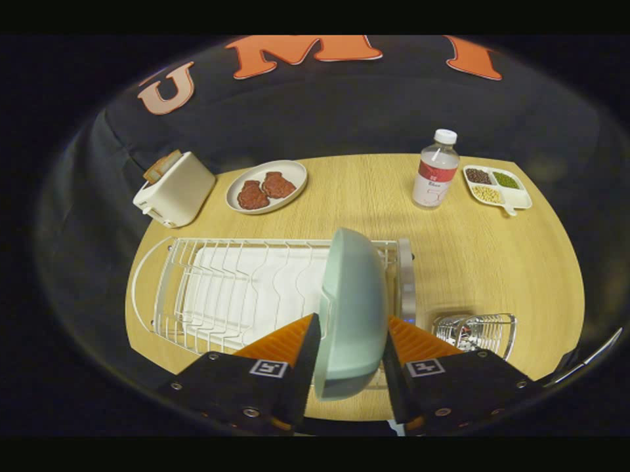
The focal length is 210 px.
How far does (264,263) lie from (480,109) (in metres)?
0.611

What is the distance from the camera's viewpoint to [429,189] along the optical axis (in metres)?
0.300

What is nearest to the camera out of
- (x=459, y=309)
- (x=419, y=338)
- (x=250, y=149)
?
(x=419, y=338)

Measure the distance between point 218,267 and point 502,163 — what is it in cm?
73.2

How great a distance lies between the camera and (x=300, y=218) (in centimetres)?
41.0

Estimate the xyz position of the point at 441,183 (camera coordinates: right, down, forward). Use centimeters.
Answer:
(19.2, -9.5, 28.1)

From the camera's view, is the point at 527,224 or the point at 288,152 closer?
the point at 527,224

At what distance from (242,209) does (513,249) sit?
0.549 meters

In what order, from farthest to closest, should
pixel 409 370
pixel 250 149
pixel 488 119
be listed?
1. pixel 250 149
2. pixel 488 119
3. pixel 409 370

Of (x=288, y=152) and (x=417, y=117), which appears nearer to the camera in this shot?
(x=417, y=117)

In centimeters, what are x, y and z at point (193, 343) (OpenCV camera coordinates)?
(-24.8, 23.4, 32.4)

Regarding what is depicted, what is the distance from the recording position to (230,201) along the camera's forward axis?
0.456m

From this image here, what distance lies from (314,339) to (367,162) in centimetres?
44.6

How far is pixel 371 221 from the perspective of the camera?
0.369m

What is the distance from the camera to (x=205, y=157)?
0.577 m

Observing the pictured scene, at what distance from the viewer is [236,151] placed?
0.554 meters

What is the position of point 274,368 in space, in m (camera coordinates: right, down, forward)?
(-0.019, 0.063, 0.073)

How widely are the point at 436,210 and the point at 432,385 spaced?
0.366 metres

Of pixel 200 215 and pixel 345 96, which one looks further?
pixel 200 215

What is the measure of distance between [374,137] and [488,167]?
28.9 centimetres

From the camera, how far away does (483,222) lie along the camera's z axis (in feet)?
1.006

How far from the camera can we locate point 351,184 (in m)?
0.427

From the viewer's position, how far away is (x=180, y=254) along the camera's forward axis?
43.9 cm
